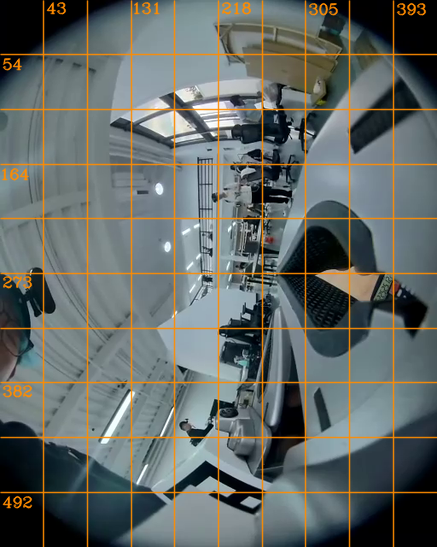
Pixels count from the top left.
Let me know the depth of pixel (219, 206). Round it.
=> 18ft.
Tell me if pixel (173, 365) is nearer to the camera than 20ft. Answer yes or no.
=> Yes.
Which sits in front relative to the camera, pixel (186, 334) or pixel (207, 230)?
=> Pixel (186, 334).
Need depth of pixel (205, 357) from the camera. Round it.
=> 10ft.
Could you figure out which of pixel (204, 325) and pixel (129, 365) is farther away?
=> Pixel (204, 325).
